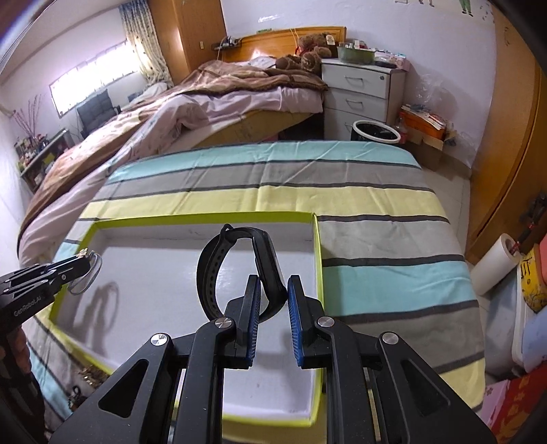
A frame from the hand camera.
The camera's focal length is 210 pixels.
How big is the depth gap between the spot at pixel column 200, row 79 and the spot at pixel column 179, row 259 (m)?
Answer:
1.290m
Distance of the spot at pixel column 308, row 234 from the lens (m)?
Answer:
0.176m
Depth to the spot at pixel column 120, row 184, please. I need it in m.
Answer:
0.323m
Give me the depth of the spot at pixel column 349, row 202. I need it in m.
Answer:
0.215m
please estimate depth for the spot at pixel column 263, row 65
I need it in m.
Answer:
1.247m
